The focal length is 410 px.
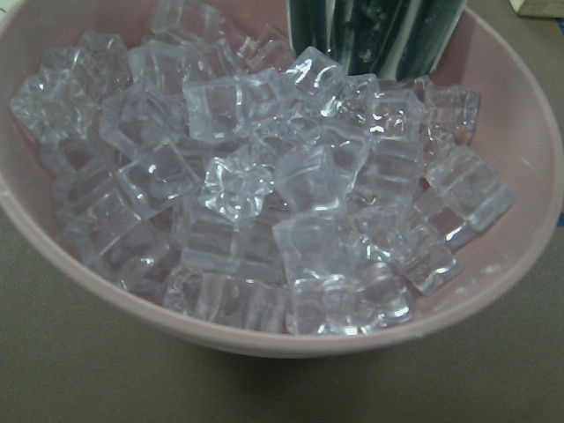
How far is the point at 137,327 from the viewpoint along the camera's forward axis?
0.19m

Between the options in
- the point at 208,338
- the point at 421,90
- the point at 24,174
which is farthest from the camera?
the point at 421,90

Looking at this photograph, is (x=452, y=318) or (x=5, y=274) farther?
(x=5, y=274)

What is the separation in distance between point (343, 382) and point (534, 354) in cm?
10.1

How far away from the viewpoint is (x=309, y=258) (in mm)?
147

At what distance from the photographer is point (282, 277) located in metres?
0.14

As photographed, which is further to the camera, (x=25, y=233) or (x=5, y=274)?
(x=5, y=274)

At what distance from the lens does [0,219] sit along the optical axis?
0.21 meters

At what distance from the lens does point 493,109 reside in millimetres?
182

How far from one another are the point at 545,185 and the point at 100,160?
0.535 feet

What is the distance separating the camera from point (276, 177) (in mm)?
162

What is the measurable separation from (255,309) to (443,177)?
0.323ft

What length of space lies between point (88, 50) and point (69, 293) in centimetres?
11.2

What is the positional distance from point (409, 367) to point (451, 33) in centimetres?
15.9

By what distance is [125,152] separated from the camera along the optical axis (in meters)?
0.16

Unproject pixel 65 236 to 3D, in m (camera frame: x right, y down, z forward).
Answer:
(-0.070, 0.007, 0.132)

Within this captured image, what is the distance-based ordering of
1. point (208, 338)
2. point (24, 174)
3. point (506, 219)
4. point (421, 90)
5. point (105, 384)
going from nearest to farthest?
point (208, 338) < point (24, 174) < point (506, 219) < point (105, 384) < point (421, 90)

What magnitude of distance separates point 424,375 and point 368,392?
0.03 meters

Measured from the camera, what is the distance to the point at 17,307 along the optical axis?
0.19 metres

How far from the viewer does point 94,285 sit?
117 mm

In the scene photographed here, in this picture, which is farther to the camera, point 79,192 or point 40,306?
point 40,306

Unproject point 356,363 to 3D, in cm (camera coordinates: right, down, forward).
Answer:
(3.5, 7.1, 19.5)

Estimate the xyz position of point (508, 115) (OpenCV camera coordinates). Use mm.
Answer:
(97, -42, 174)
